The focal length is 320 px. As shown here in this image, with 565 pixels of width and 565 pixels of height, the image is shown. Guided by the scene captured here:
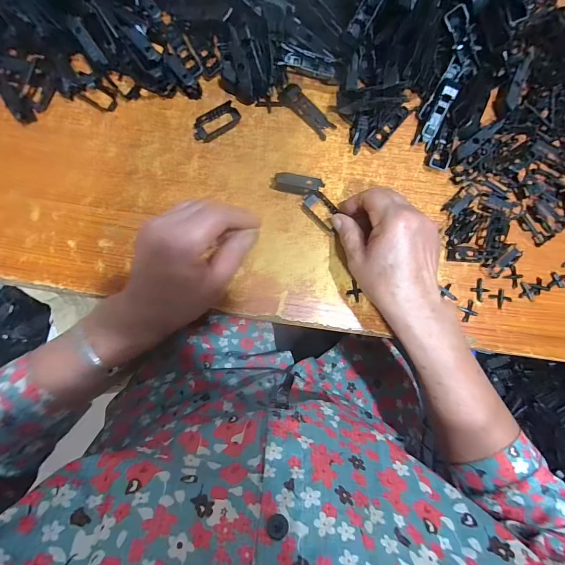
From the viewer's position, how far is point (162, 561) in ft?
0.51

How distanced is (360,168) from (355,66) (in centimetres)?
9.9

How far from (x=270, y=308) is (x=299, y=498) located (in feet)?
0.55

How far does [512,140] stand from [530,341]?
0.695ft

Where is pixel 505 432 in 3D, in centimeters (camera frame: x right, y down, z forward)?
(18.6, 12.6, 26.8)

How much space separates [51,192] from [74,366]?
187 mm

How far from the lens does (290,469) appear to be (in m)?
0.21

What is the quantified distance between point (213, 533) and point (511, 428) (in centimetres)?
25.2

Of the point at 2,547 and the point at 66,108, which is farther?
the point at 66,108

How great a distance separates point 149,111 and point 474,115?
0.34 meters

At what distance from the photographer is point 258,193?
336 millimetres

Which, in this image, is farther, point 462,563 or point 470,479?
point 470,479

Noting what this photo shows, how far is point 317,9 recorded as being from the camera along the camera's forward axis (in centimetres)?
30.3

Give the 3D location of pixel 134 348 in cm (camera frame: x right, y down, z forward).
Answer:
(-11.3, 5.1, 24.7)

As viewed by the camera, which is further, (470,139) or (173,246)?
(470,139)

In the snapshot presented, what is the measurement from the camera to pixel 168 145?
333 millimetres

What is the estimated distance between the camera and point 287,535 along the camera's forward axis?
0.18m

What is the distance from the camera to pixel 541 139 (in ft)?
1.13

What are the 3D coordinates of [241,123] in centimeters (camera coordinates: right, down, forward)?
(-4.3, -16.8, 33.9)

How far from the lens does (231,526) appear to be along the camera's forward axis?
7.16 inches

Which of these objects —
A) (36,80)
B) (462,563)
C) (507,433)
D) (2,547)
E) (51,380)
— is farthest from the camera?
(36,80)

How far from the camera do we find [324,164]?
0.34 metres

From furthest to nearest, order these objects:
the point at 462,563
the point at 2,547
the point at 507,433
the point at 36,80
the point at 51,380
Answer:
1. the point at 36,80
2. the point at 507,433
3. the point at 51,380
4. the point at 462,563
5. the point at 2,547
